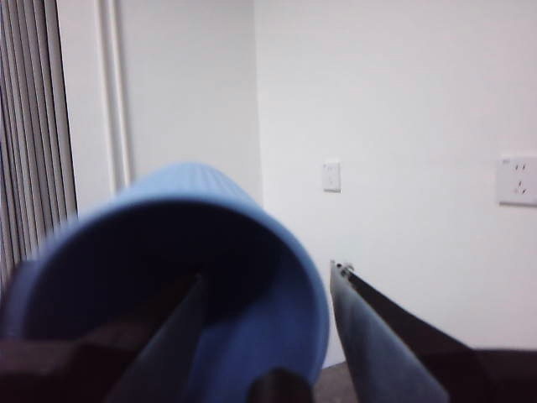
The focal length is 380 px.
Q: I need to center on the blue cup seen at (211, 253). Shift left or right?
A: left
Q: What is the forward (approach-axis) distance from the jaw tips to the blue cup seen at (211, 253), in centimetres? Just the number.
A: 5.0
